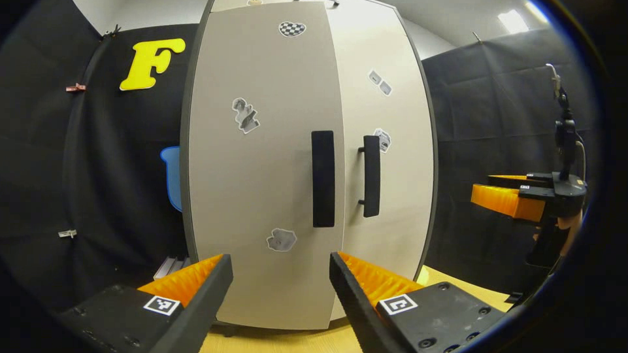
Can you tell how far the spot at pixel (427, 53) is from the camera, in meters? Approximately 1.707 meters.
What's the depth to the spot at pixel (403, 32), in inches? The camera is 16.3 inches from the spot at pixel (403, 32).
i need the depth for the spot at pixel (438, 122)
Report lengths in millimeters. Roughly 1114 millimeters.
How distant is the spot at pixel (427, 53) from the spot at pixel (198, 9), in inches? Looks like 89.3 inches.
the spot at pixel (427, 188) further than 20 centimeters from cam Yes.
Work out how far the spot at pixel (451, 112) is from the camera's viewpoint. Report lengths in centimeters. The depth is 100.5 centimeters.
